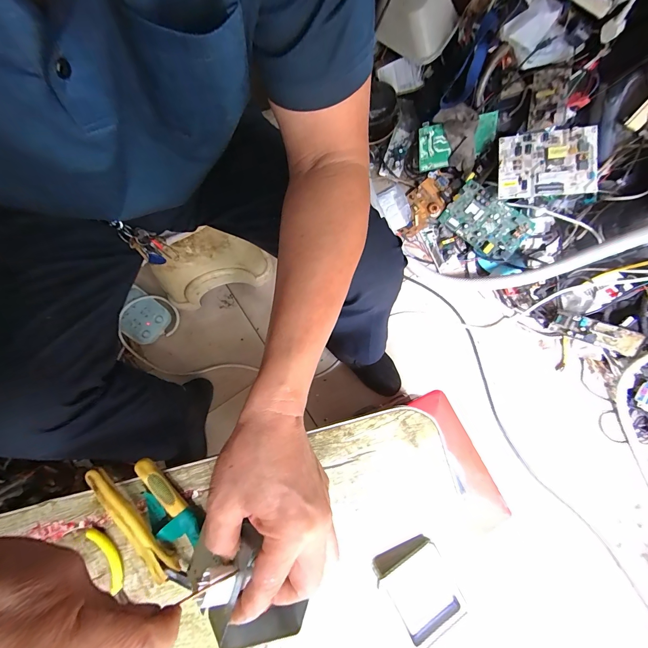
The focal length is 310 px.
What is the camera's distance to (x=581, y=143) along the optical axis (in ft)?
2.291

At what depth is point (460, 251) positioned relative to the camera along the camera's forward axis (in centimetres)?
87.8

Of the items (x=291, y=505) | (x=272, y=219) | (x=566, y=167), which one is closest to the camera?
(x=291, y=505)

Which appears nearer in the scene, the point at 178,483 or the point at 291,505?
the point at 291,505

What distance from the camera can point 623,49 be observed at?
63.3 cm

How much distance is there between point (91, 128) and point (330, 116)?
0.186 meters

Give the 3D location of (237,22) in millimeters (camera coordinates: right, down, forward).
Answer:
(-57, -197, 201)

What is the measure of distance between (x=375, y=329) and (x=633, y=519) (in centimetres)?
84.6

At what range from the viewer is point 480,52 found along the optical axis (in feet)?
2.303

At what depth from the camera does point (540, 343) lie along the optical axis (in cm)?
83.0

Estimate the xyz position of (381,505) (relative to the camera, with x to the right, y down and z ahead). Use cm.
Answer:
(6.3, 19.7, 33.3)

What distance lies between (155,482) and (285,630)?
0.587ft

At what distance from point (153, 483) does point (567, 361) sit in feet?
3.196

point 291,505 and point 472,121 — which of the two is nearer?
point 291,505

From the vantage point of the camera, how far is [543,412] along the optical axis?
31.77 inches

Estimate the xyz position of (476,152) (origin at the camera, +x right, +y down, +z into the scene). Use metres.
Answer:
(0.406, -0.455, 0.818)

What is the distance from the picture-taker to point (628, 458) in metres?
0.775

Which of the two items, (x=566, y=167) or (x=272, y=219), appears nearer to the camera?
(x=272, y=219)

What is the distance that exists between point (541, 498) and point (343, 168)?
890mm

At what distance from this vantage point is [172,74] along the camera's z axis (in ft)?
0.706

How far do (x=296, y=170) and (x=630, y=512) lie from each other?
1076 millimetres

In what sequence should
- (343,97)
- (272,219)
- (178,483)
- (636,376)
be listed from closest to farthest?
1. (343,97)
2. (178,483)
3. (272,219)
4. (636,376)

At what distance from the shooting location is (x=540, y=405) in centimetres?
81.0
